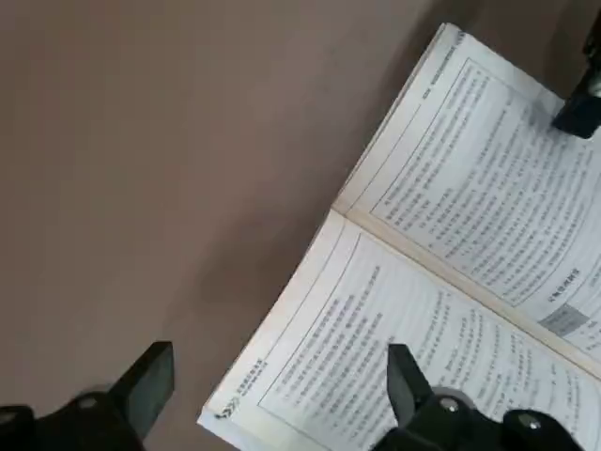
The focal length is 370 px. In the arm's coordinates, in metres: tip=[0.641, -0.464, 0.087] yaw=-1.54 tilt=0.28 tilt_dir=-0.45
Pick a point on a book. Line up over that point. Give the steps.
Book: pixel (455, 248)
Where the gripper would land: (277, 331)
Error right in the image ≈ 0.119 m
Error up in the image ≈ 0.048 m
Image right, in the arm's axes = (cos(yaw), sin(yaw)) = (cos(-1.54), sin(-1.54)) = (0.031, -1.000)
Image up, in the arm's axes = (-sin(yaw), cos(yaw)) = (1.000, 0.031)
Move = error right * image right + error up * image up = 0.119 * (0.031, -1.000) + 0.048 * (1.000, 0.031) = (0.052, -0.118) m
Target = tip + move = (0.641, -0.464) + (0.052, -0.118) = (0.693, -0.582) m
Length of the move = sqrt(0.052^2 + (-0.118)^2) = 0.129 m
Lined up before moving (within 0.02 m)? 0.129 >= 0.02, so no
